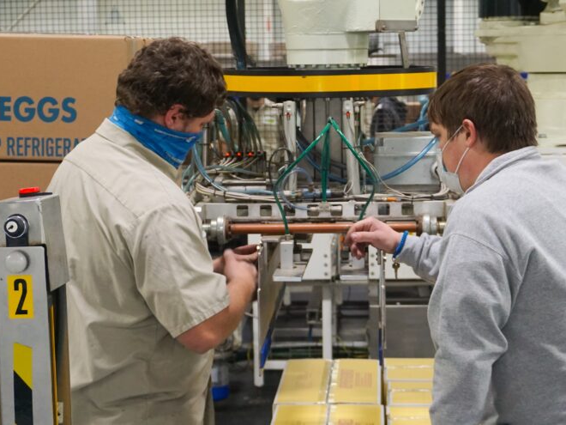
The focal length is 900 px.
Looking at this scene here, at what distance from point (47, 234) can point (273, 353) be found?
366cm

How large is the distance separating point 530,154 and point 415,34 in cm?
521

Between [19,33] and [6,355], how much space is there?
1.79 meters

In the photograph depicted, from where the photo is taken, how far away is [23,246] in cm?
128

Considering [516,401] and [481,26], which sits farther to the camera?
[481,26]

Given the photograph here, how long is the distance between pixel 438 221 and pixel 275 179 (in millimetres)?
571

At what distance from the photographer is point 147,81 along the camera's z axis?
1.87 metres

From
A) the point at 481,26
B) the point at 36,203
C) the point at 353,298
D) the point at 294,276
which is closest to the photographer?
the point at 36,203

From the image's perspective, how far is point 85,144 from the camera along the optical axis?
78.3 inches

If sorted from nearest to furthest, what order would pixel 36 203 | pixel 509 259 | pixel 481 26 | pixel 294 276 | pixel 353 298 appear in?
pixel 36 203
pixel 509 259
pixel 294 276
pixel 481 26
pixel 353 298

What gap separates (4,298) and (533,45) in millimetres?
2405

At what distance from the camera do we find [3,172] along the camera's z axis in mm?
2786

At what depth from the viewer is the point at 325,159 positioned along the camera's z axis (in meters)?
2.67

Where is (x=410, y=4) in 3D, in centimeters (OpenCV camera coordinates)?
(38, -62, 266)

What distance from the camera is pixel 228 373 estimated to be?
4.80 meters

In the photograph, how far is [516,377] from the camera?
159cm

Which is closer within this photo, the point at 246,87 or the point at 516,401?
the point at 516,401

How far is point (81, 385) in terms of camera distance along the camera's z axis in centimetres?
194

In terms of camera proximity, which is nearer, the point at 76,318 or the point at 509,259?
the point at 509,259

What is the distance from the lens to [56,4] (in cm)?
837

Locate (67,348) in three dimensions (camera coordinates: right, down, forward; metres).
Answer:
(-0.33, 0.21, 1.39)

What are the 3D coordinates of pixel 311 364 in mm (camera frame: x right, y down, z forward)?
(101, 531, 3149)

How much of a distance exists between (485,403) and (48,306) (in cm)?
82
